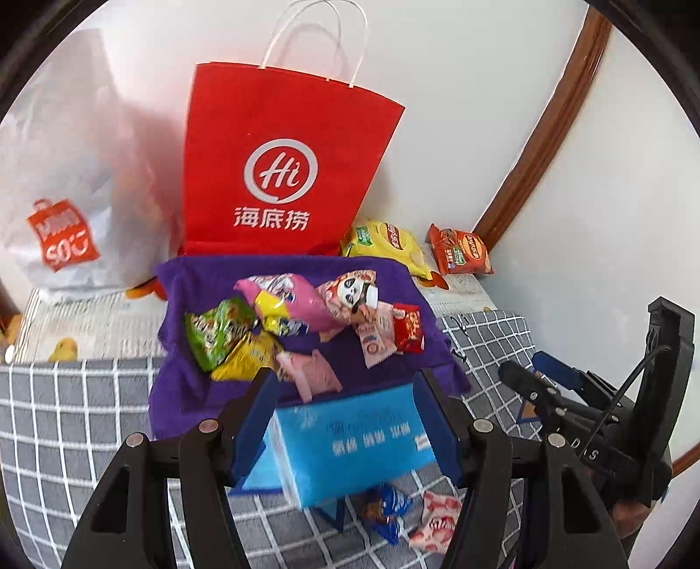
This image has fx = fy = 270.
Between the spot at 474,282 and the red paper bag seen at 285,166, the one closer to the camera is the red paper bag seen at 285,166.
Between the spot at 530,230 and the blue tissue pack seen at 350,446, the one closer to the camera is the blue tissue pack seen at 350,446.
Between the purple towel seen at 210,285 and the blue snack seen at 385,507, the one closer to the camera is the blue snack.
Between the pink-white snack seen at 437,521 and the spot at 505,404, the one closer to the camera is the pink-white snack seen at 437,521.
